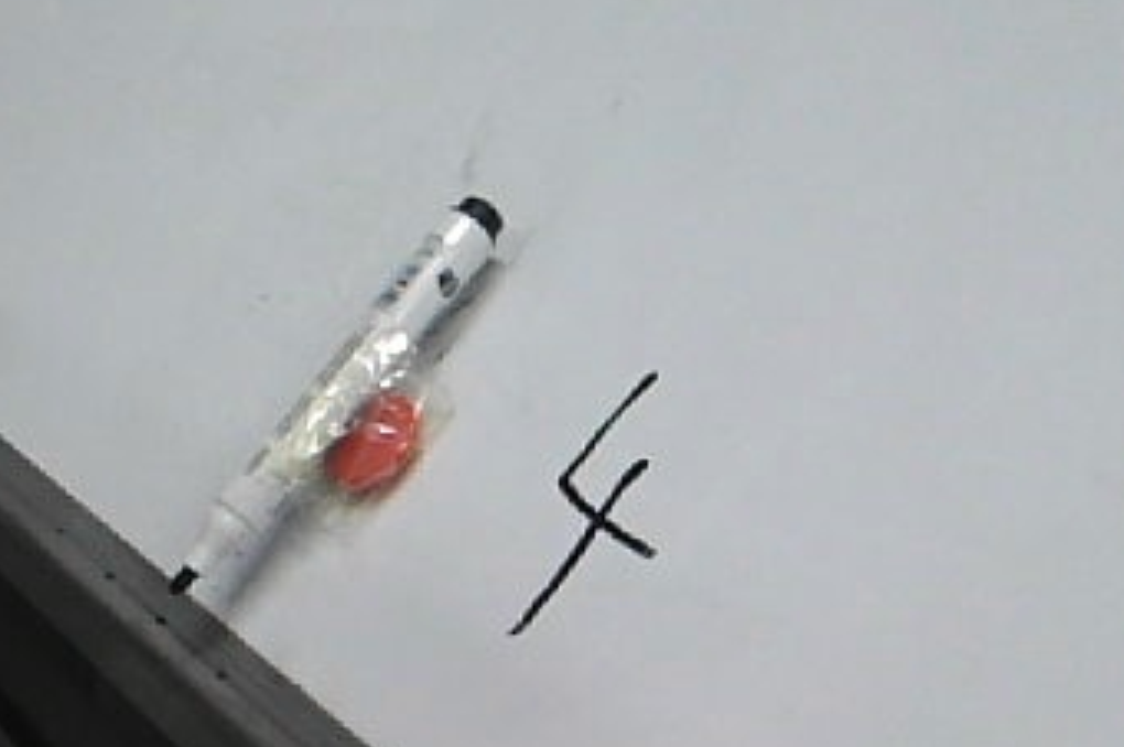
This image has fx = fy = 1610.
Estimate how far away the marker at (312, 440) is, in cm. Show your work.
True size ≈ 12.5 cm
Endpoints: (202, 579), (494, 212)
Size in the image = √((494 - 202)² + (579 - 212)²) = 469 px
Distance from the camera = focal length × true size / size in the image = 1610 × 12.5 / 469 = 42.9 cm
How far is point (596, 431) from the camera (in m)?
0.388
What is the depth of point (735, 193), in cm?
39.8
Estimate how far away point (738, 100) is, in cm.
41.3
